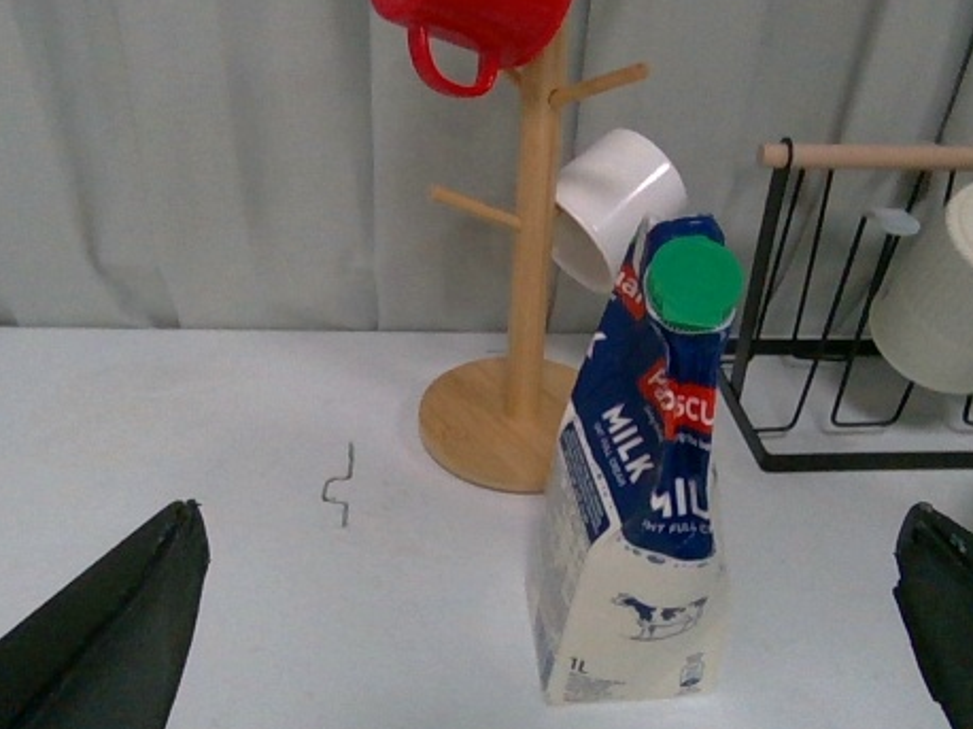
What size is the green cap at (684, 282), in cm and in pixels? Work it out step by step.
Actual span ≈ 3.1 cm
Endpoints: (646, 282), (742, 282)
Apparent span = 742 - 646 = 96 px
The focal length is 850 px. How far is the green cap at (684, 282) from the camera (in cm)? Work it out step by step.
Depth = focal length · actual span / apparent span = 850 · 3.1 / 96 = 27.4 cm
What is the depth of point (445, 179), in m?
0.535
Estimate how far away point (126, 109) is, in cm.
51.9
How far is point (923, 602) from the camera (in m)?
0.095
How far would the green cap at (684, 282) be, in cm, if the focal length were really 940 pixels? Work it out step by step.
Depth = focal length · actual span / apparent span = 940 · 3.1 / 96 = 30.4 cm
